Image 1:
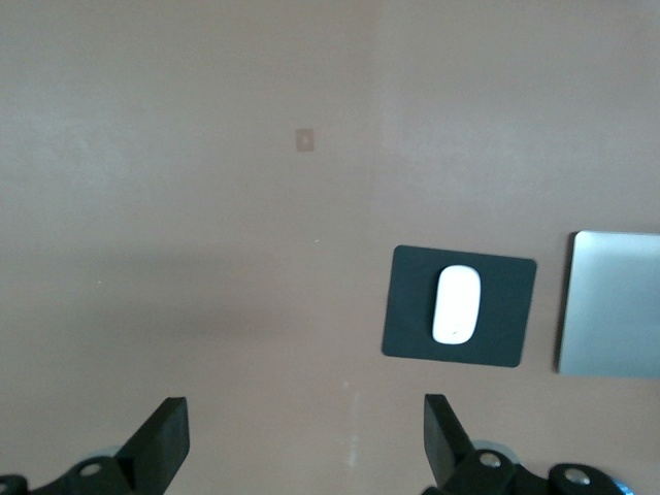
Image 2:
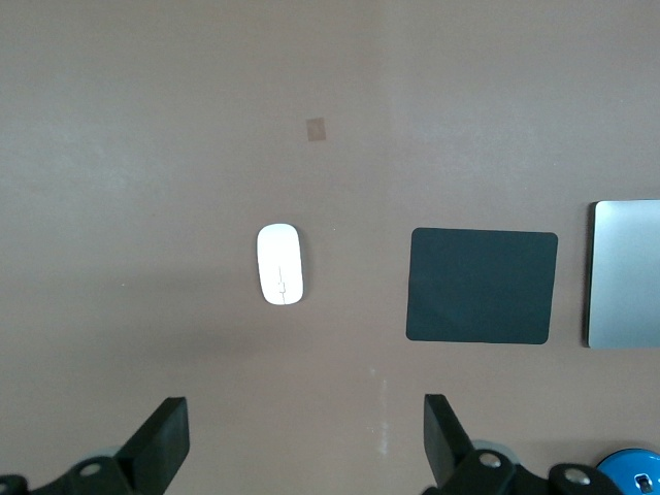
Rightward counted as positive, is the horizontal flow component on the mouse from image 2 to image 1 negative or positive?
positive

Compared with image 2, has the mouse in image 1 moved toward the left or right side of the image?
right

